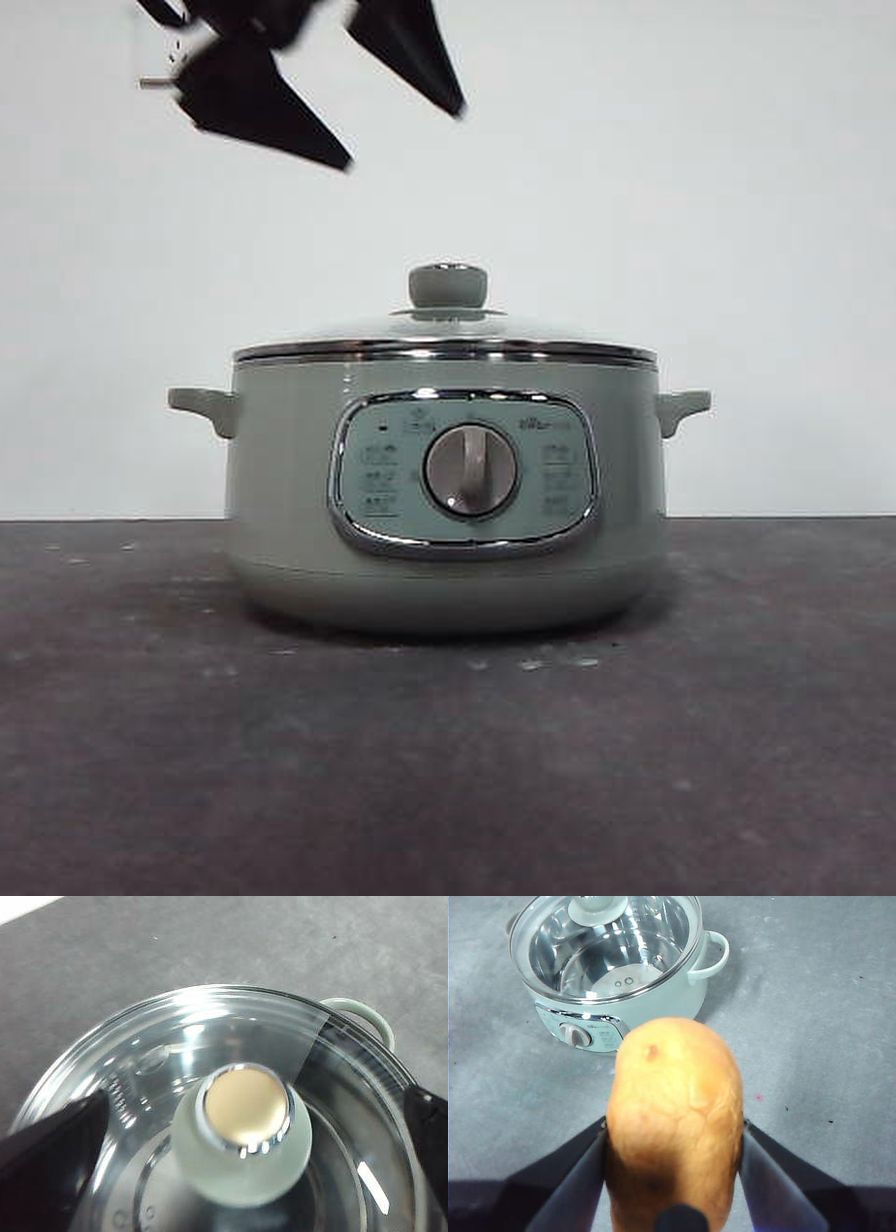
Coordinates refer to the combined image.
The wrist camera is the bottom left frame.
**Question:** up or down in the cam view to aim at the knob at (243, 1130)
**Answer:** Down.

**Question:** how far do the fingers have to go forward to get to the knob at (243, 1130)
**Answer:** 0.051m.

